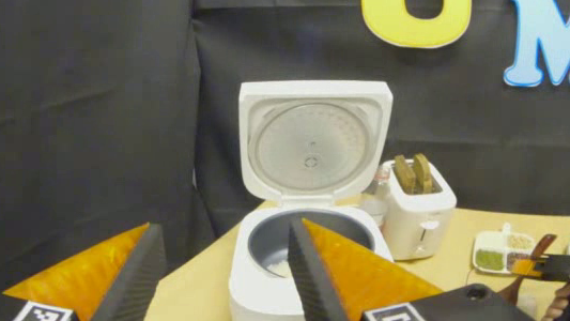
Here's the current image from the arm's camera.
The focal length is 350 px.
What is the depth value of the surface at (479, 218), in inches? 32.9 inches, roughly.
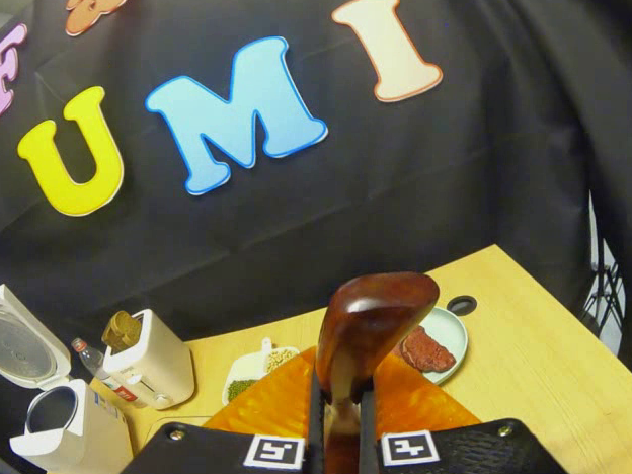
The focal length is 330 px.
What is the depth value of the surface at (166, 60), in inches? 23.1 inches, roughly.
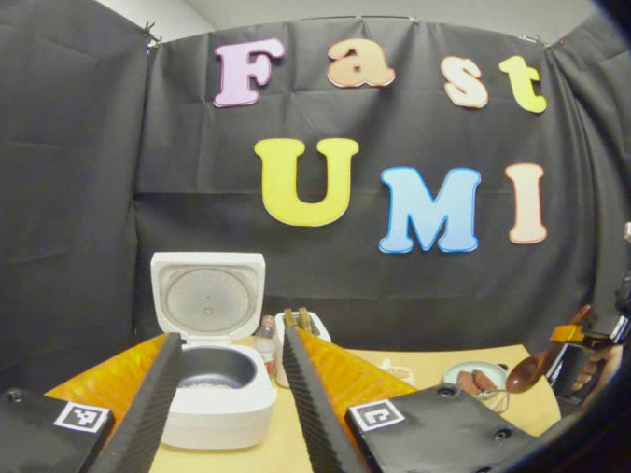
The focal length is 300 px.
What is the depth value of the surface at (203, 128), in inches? 42.6 inches, roughly.
